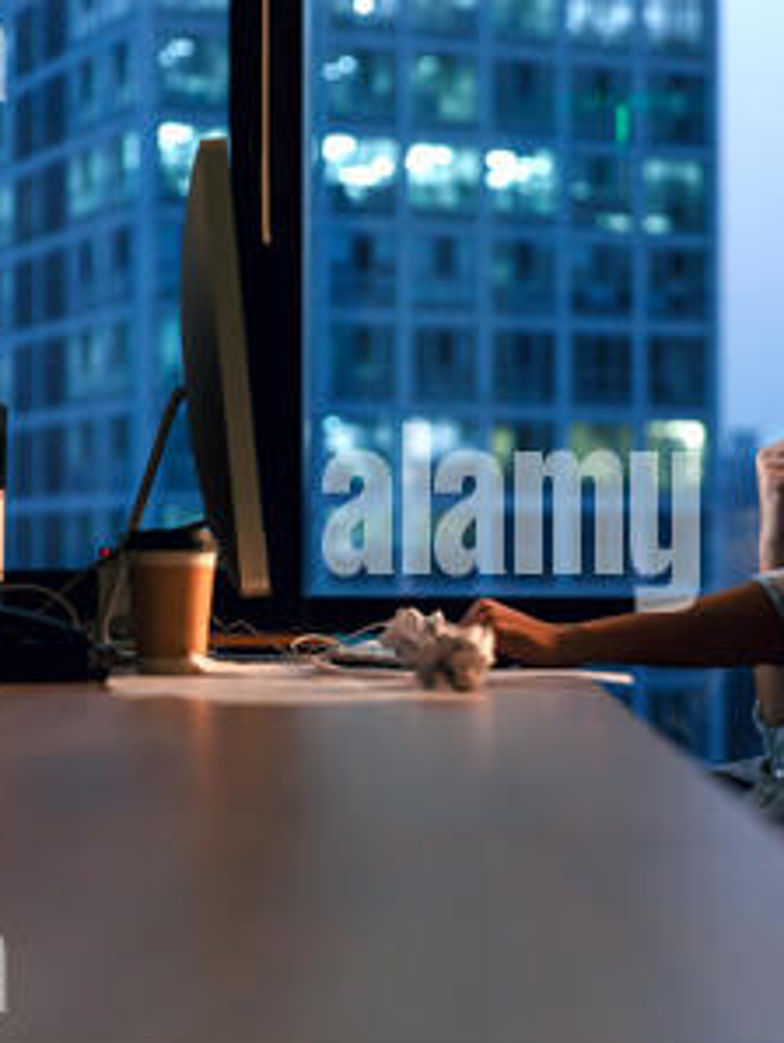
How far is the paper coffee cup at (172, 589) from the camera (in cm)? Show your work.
Edge pixels: (171, 528), (179, 672)
Physical span ~ 18.8 cm
Span in the image = sqrt((179 - 171)**2 + (672 - 528)**2) = 144 px
Focal length ~ 1120 px
Depth = focal length * physical span / span in the image = 1120 * 18.8 / 144 = 146.2 cm
